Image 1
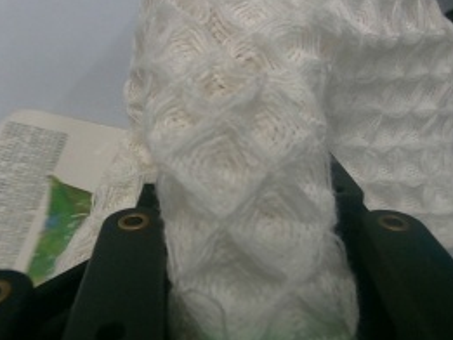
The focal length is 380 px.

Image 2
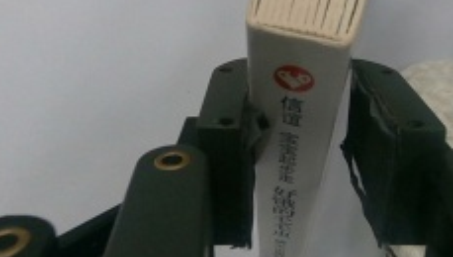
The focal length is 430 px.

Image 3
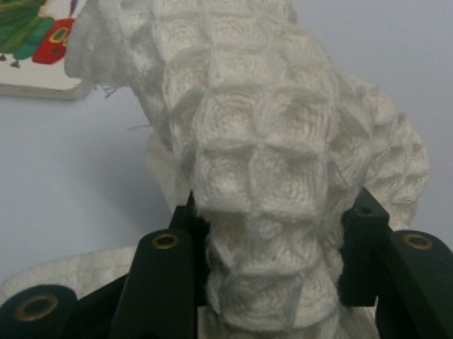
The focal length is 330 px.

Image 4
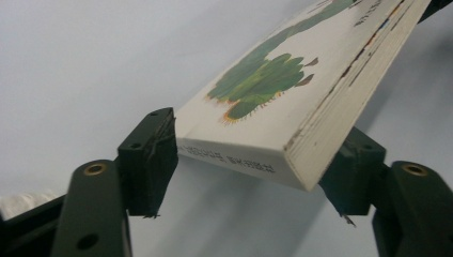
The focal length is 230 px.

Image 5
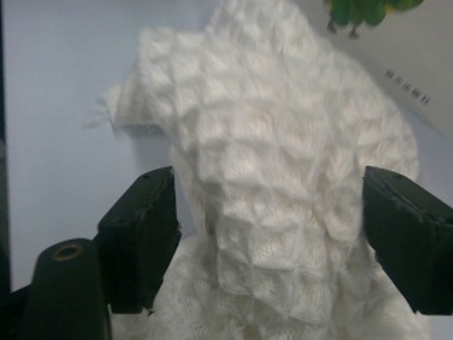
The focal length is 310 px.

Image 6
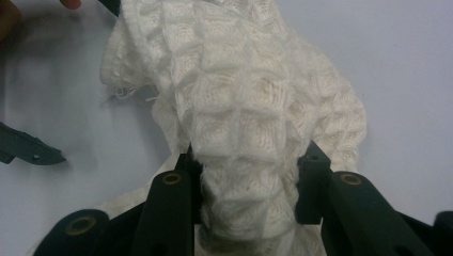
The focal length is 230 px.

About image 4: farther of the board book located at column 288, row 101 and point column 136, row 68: Point column 136, row 68
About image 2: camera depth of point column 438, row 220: 7.5 centimetres
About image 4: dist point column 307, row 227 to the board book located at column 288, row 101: 10.4 centimetres
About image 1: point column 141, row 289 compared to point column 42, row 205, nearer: Point column 141, row 289
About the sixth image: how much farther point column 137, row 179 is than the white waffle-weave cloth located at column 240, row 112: 5.7 centimetres
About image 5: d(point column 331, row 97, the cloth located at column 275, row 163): 4.4 centimetres
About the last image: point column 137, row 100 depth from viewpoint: 13.8 centimetres
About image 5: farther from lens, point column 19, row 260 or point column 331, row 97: Point column 19, row 260
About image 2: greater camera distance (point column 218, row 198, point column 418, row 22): Point column 418, row 22
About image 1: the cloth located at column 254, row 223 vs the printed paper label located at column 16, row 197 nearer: The cloth
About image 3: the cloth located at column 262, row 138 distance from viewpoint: 6.4 centimetres
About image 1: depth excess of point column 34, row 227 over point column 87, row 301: 7.5 centimetres
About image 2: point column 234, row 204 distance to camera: 8.5 centimetres
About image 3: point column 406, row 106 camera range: 19.7 centimetres
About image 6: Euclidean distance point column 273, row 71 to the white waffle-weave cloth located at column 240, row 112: 1.7 centimetres
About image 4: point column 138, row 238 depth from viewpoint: 14.4 centimetres
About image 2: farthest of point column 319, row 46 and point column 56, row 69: Point column 56, row 69
